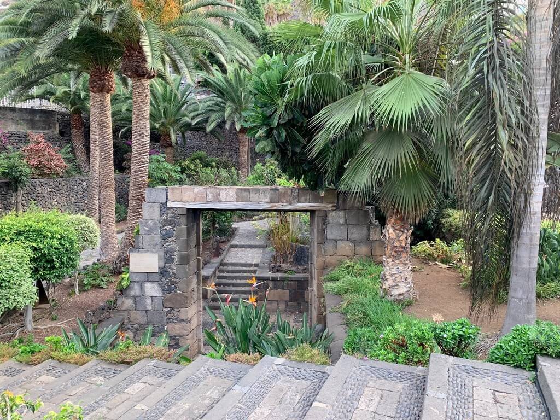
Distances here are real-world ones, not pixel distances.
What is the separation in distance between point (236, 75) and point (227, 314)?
1378 cm

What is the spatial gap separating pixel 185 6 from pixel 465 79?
761 centimetres

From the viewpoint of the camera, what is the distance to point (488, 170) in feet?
10.7

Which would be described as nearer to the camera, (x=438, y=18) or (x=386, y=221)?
(x=438, y=18)

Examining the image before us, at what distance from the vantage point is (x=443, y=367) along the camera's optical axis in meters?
2.83

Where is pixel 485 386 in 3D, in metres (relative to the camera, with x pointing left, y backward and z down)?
(-1.41, -2.69, 1.21)

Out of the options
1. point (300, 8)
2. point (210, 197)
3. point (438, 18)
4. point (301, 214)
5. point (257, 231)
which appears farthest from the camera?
point (257, 231)

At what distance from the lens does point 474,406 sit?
2479mm

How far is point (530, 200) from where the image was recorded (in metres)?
3.23

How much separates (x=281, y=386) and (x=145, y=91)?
8.25 m

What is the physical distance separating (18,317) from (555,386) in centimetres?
840

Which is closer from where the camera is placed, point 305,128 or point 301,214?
point 305,128

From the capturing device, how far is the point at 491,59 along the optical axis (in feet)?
10.0

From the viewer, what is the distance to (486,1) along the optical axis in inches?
120

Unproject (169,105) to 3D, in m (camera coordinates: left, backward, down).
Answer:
(5.00, -17.72, -4.72)

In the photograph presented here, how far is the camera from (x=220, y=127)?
21.8m

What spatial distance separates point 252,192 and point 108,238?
569 cm

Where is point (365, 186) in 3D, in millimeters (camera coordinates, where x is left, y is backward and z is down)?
(-983, -4539, -269)

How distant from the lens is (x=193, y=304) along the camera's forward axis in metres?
7.34

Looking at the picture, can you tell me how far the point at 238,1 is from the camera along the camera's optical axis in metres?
22.3

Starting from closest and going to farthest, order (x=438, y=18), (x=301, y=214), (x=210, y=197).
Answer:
(x=438, y=18) < (x=210, y=197) < (x=301, y=214)

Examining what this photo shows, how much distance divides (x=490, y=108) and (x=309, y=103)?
2638 millimetres
